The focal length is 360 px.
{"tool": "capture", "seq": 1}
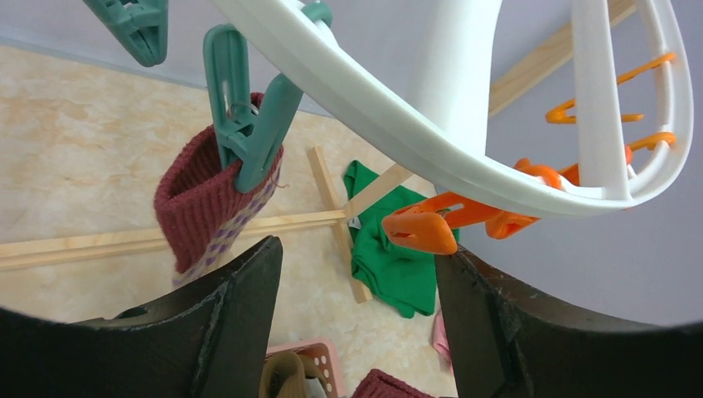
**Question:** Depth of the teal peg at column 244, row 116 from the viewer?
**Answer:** ~13.1 cm

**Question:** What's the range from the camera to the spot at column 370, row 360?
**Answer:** ~51.9 cm

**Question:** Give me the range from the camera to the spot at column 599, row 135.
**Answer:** ~13.5 cm

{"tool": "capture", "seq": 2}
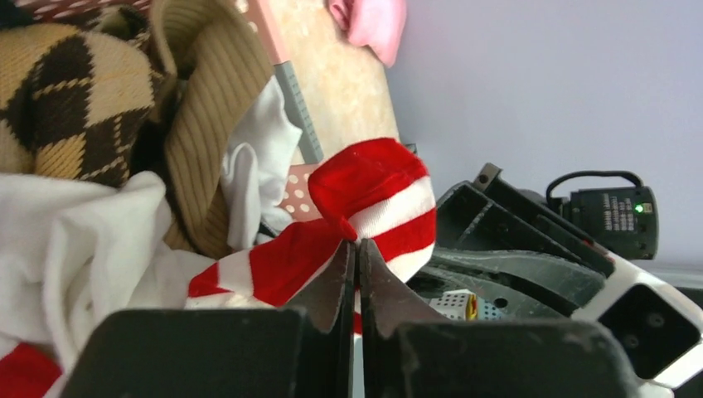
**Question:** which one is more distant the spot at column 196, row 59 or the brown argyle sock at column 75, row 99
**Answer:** the spot at column 196, row 59

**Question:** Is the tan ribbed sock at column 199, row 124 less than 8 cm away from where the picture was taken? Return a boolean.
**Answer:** false

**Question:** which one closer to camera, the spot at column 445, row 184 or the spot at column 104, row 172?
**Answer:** the spot at column 104, row 172

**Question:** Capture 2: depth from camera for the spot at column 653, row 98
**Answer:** ~54.9 cm

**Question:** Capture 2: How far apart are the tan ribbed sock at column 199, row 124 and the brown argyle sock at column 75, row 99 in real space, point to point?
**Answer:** ~7.4 cm

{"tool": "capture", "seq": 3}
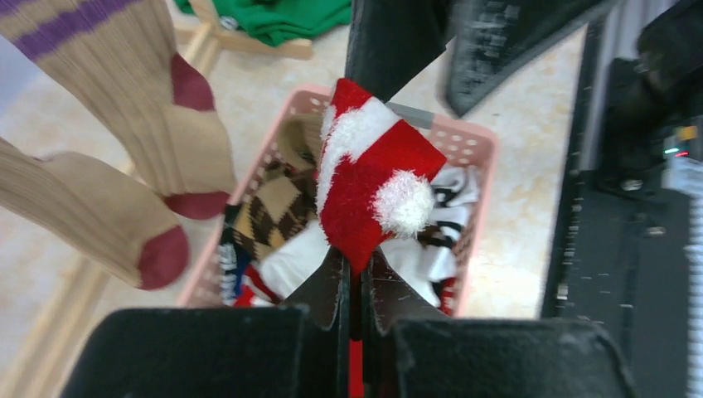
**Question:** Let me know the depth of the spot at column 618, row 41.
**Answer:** ~48.0 cm

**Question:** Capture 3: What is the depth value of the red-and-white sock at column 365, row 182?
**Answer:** ~10.8 cm

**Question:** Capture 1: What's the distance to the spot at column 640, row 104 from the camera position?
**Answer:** ~56.7 cm

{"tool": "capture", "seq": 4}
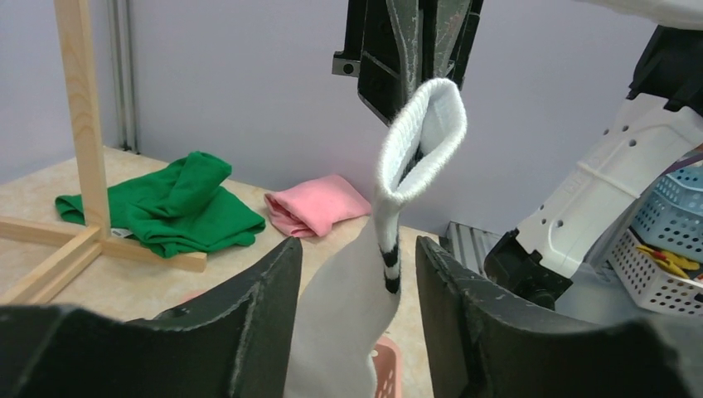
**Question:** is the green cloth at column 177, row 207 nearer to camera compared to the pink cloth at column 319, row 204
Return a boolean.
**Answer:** true

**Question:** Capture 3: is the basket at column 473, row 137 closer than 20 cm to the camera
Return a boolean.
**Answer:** false

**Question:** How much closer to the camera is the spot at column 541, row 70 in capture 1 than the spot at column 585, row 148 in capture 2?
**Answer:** 30.5 cm

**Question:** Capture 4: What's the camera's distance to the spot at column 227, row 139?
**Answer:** ~76.8 cm

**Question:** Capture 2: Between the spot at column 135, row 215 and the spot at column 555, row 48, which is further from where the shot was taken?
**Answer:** the spot at column 555, row 48

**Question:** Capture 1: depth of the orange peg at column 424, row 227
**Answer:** ~12.6 cm

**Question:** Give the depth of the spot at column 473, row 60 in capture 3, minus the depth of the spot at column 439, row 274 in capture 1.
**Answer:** -3.8 cm

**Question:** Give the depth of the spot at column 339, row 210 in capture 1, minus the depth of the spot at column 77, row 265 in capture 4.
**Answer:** 14.3 cm

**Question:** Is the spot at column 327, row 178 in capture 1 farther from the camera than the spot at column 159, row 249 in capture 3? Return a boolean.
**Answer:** true

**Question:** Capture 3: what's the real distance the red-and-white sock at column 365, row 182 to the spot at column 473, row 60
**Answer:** ~4.6 cm

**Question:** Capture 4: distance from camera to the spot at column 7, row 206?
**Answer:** ~50.7 cm

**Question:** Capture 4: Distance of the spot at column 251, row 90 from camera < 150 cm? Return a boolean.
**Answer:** true

